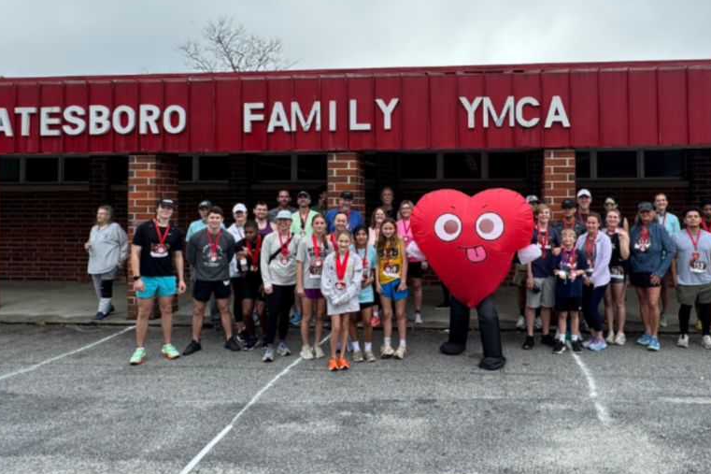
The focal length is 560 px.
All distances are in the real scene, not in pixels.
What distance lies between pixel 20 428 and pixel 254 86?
17.4ft

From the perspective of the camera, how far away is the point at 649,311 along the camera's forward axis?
6.39 metres

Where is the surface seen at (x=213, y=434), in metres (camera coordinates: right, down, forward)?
(-1.05, 1.46, 4.29)

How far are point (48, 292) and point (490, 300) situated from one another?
902cm

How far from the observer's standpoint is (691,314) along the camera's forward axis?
784 cm

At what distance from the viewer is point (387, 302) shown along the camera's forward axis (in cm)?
629

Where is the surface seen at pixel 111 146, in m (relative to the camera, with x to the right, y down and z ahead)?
(-3.63, -1.36, 8.51)

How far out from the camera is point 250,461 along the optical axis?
3843 mm

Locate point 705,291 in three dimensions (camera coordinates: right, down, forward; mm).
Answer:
(4092, 633, 6417)

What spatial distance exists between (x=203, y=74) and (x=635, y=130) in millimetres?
6802

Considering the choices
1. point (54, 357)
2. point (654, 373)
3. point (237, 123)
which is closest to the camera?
point (654, 373)

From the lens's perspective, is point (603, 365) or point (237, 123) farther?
point (237, 123)

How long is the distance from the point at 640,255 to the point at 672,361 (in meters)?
1.21

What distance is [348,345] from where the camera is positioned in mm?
6569

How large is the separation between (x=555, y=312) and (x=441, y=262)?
7.07 ft

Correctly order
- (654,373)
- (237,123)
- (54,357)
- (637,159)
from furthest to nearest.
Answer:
1. (637,159)
2. (237,123)
3. (54,357)
4. (654,373)

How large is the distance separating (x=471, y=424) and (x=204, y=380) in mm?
2677

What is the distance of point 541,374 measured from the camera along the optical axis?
5.55m

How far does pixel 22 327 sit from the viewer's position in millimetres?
8308

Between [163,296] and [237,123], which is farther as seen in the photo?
[237,123]

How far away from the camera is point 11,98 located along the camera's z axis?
8.67 meters

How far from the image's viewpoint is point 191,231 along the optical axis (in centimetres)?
733
